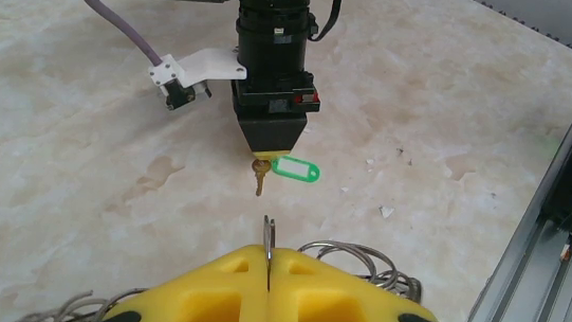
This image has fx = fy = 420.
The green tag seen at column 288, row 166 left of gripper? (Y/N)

N

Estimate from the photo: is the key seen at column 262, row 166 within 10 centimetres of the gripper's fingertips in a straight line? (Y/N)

N

